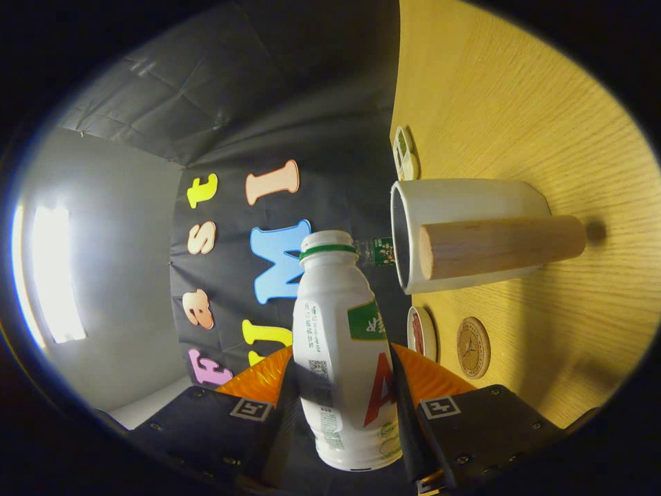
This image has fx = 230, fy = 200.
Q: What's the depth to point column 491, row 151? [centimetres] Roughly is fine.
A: 13 cm
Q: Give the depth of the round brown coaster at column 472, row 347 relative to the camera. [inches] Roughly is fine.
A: 7 in
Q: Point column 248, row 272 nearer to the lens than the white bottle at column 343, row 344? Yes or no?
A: No
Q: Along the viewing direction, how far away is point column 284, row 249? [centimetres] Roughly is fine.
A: 85 cm
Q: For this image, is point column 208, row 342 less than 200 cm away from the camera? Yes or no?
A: Yes
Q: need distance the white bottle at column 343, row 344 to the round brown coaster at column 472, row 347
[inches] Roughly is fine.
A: 7 in
